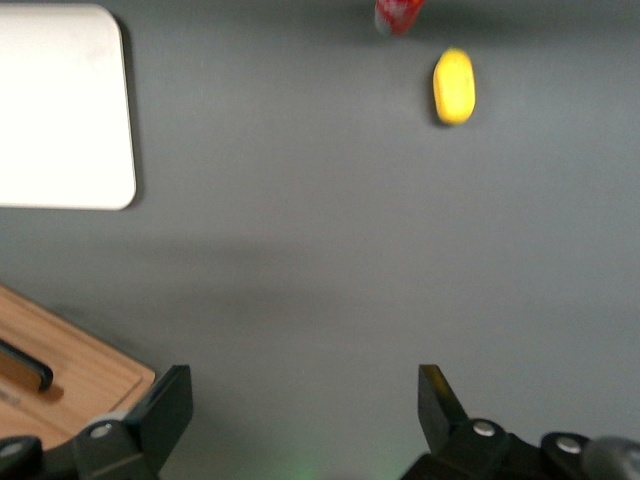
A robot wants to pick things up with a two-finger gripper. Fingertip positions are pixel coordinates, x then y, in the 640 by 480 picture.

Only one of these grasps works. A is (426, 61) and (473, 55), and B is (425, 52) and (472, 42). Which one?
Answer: A

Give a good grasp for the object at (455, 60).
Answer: [[423, 90], [477, 86]]

